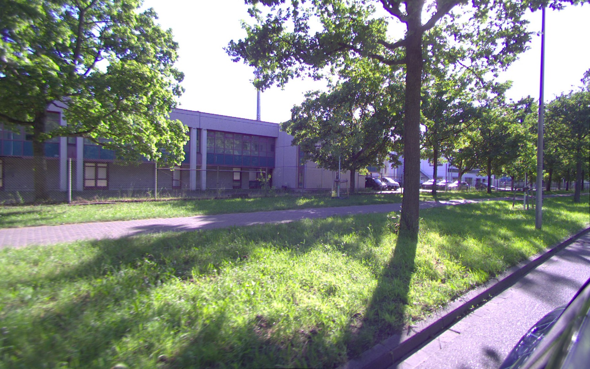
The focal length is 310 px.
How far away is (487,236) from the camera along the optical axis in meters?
7.06

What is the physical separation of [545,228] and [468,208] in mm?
5889

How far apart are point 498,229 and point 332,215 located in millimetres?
4508

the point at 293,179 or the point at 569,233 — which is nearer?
the point at 569,233

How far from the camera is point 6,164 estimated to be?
24956 mm

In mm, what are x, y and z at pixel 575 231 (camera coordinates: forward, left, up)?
(8862, -8254, -1415)

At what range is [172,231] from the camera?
6.56 meters

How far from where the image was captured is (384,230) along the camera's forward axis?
295 inches

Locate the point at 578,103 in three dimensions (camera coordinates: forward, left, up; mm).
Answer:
(21602, -20367, 5286)

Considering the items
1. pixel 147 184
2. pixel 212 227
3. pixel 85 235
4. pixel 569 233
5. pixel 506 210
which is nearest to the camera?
pixel 85 235

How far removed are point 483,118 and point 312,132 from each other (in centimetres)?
1213

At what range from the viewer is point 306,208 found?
12.0 m

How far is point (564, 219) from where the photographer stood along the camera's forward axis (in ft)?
38.7

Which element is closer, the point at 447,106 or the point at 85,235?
the point at 85,235

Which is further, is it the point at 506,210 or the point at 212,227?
the point at 506,210

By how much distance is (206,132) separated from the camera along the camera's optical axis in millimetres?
32079

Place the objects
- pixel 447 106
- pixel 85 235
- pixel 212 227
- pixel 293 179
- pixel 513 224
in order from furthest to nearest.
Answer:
pixel 293 179 > pixel 447 106 > pixel 513 224 > pixel 212 227 > pixel 85 235

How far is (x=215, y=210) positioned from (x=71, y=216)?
3941mm

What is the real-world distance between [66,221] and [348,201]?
11202 millimetres

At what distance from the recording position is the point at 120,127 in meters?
12.6

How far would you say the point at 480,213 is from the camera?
12384 mm

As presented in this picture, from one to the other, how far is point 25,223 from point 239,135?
31394mm

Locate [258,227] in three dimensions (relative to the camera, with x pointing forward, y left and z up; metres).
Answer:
(7.28, 0.78, -1.06)
